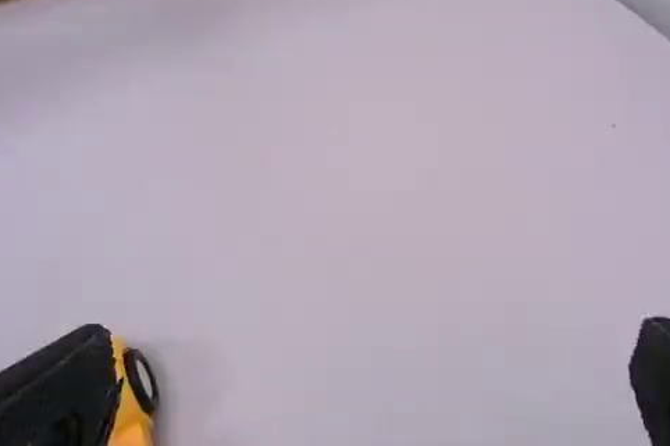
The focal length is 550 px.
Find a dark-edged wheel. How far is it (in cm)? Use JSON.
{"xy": [138, 368], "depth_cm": 22.1}
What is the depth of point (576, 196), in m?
0.29
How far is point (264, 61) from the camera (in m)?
0.36
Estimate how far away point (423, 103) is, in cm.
33.5
